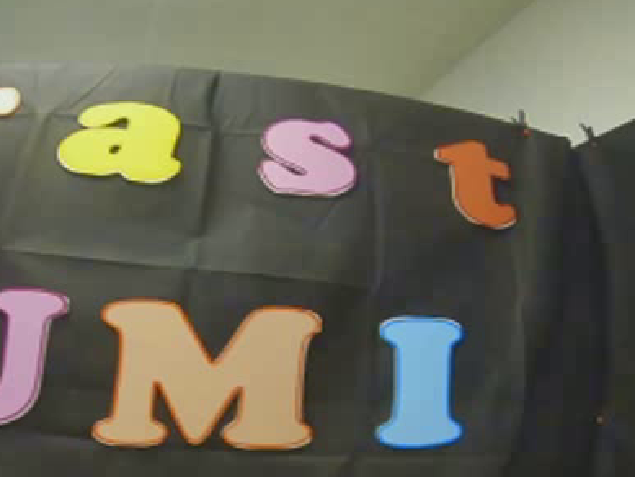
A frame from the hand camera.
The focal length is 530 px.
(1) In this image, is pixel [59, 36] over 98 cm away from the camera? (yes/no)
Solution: Yes
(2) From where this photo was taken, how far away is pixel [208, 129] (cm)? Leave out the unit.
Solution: 95.7
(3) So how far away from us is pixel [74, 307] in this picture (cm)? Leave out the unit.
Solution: 72.1
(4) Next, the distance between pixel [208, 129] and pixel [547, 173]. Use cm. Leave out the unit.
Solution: 70.0
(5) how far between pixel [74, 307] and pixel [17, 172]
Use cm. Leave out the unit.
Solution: 32.3
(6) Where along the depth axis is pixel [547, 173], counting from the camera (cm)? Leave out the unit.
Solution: 101.3
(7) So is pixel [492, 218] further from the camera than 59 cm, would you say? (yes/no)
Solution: Yes
